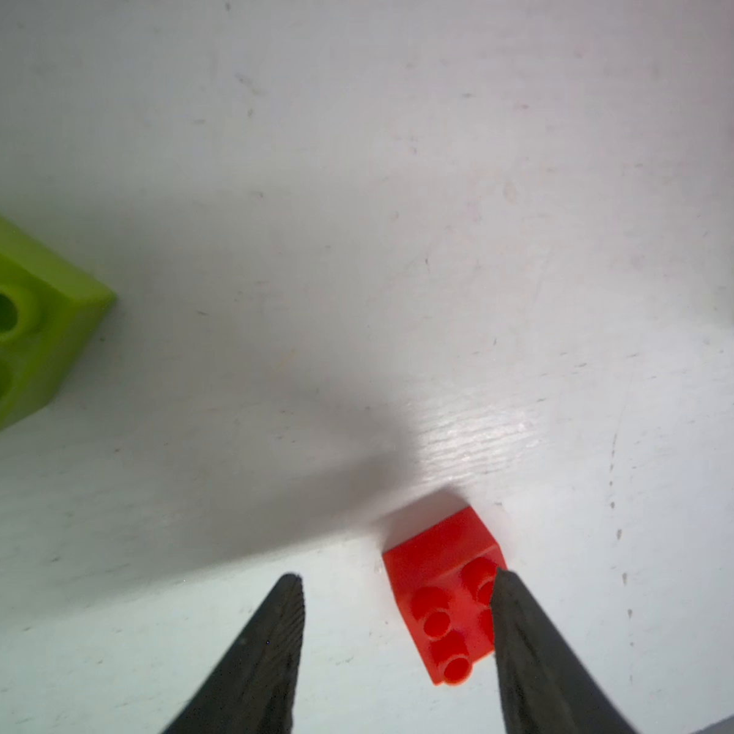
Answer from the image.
- I need the distance between the fingertips and the red brick located at (430,566). Reply in plain English.
- The gap from the gripper tips to the red brick located at (430,566) is around 0.9 inches.
